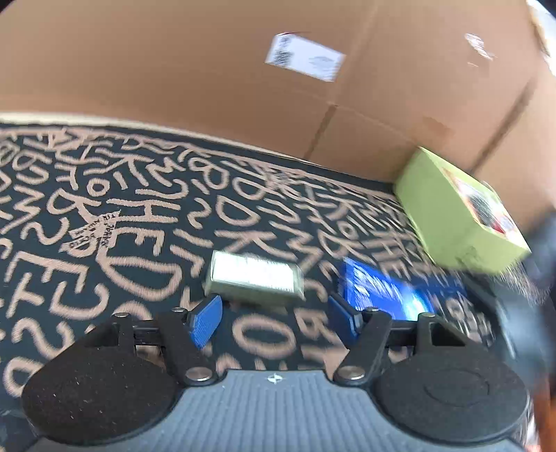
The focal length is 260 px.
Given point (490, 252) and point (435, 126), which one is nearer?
point (490, 252)

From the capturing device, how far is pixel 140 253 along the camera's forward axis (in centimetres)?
16.5

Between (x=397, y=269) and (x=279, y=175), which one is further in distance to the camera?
(x=279, y=175)

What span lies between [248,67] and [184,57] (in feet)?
0.249

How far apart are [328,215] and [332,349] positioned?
150 mm

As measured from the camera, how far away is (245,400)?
5.1 centimetres

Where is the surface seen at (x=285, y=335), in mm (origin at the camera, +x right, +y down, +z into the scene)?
(7, 68, 167)

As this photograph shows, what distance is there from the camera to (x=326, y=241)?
24.7 centimetres

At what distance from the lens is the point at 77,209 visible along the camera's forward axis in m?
0.162

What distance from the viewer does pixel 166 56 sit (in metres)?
0.221

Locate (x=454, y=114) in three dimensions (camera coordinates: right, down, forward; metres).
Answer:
(0.280, -0.190, 0.302)

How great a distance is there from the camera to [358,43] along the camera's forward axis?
0.754 feet

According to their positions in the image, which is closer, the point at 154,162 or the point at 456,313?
the point at 154,162

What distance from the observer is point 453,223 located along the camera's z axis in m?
0.274

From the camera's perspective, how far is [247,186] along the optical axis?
26.0 cm

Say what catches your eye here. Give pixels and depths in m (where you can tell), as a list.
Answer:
- carton (386,296)
- small grey-green box (255,280): 0.148 m
- light green open box (452,223): 0.276 m

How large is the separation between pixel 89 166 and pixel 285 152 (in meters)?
0.248

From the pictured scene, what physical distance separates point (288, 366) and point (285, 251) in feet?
0.320
